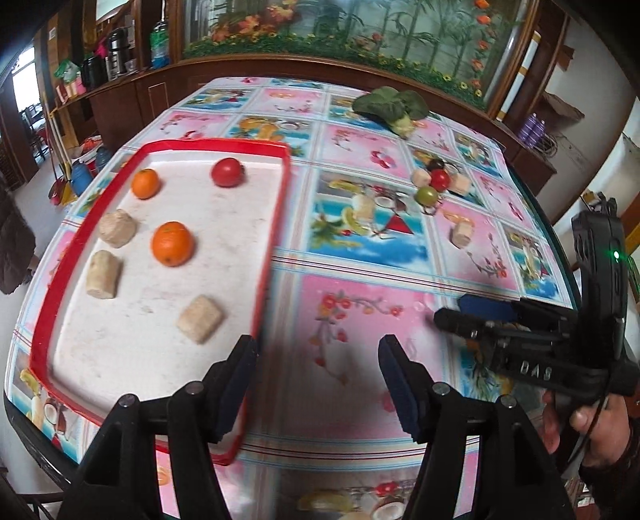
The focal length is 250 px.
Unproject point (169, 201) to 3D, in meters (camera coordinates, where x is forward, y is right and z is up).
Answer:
(0.218, -0.155, 0.078)

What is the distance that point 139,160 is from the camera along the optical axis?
225 millimetres

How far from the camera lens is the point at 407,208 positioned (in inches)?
10.50

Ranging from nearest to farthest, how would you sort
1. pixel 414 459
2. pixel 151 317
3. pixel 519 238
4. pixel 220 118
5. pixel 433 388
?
pixel 433 388, pixel 414 459, pixel 151 317, pixel 519 238, pixel 220 118

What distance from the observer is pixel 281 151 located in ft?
0.827

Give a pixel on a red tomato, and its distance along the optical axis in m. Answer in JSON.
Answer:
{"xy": [440, 180], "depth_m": 0.280}

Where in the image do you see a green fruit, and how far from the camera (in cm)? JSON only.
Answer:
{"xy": [428, 196], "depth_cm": 25.8}

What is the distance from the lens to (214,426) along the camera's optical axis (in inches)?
2.38

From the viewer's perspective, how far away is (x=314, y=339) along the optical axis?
173 mm

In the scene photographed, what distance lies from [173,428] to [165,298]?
14.0cm

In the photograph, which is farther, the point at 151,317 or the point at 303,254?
the point at 303,254

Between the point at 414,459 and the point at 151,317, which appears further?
the point at 151,317

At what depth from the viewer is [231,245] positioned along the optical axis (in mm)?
201

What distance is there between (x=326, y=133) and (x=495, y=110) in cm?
133.6

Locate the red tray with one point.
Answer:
(275, 224)

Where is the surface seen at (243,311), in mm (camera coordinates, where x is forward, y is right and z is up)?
(173, -54, -26)

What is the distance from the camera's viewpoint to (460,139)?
432mm

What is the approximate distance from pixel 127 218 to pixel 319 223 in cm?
18.8

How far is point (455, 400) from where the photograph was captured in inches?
2.60

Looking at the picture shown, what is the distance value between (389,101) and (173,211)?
401 millimetres
